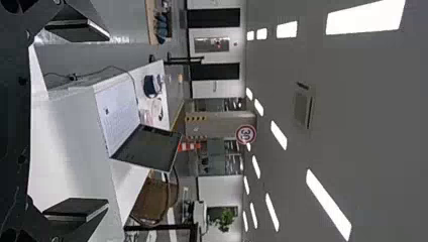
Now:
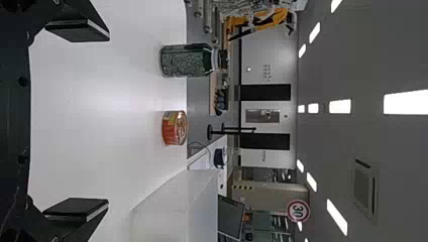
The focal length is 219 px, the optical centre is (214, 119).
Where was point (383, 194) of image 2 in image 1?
[317, 111]
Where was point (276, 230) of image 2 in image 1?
[229, 153]
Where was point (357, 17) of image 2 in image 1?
out of view
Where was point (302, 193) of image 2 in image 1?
[250, 118]
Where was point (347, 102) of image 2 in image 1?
[294, 25]
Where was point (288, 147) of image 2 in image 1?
[238, 76]
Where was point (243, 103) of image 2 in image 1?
[191, 31]
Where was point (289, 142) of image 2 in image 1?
[239, 71]
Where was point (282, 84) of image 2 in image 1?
[231, 8]
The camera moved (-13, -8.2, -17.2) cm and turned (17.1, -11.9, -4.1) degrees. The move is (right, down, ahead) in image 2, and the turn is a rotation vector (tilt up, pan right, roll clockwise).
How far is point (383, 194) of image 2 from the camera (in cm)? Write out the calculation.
In image 1: (317, 111)
Lens distortion: small
Corrected for the turn = (317, 111) rotated by (-17.1, 11.9, 4.1) degrees = (384, 192)
Disparity in y = 192 - 194 = -2 px, too small to triangulate
Depth by eye ≈ 290.6 cm
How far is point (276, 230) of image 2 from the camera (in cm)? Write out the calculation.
In image 1: (229, 153)
Lens distortion: small
Corrected for the turn = (229, 153) rotated by (-17.1, 11.9, 4.1) degrees = (275, 231)
Disparity in x = 275 - 276 = -1 px, too small to triangulate
Depth by eye ≈ 757.1 cm
